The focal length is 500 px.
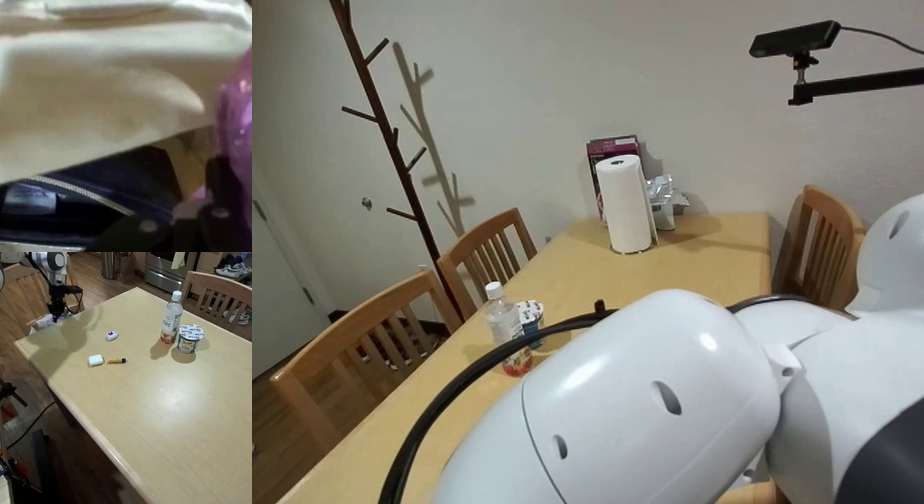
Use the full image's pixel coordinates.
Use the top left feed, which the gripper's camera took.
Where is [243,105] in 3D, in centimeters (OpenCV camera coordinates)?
(3.4, -0.6, 14.1)

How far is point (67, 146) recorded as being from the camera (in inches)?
6.05

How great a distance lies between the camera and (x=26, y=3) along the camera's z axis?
6.49 inches

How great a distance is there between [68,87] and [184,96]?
0.121 ft

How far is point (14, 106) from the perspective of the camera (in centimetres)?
15.6

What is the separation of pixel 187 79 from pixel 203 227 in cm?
5.9

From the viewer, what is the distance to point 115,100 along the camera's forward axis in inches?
6.25

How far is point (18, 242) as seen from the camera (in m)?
0.282

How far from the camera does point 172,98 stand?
0.160 metres

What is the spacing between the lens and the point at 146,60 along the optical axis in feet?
0.532

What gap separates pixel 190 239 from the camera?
12.2cm

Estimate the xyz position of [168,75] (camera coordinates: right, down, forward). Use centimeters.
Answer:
(1.4, -1.6, 16.2)
